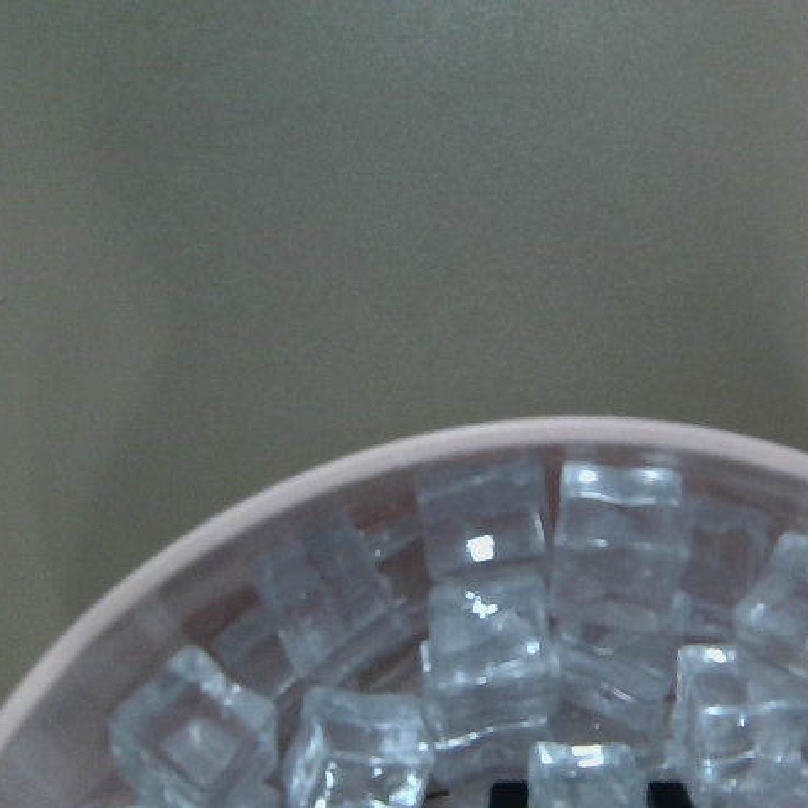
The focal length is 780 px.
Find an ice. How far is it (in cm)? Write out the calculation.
Position in the image: (361, 753)
Edges: (290, 747), (431, 747)
Size in the image = 431 - 290 = 141 px
Real size ≈ 2.7 cm
Depth = focal length · real size / size in the image = 780 · 2.7 / 141 = 14.9 cm
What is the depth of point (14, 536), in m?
0.20
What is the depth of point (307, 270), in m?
0.20
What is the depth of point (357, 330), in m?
0.20
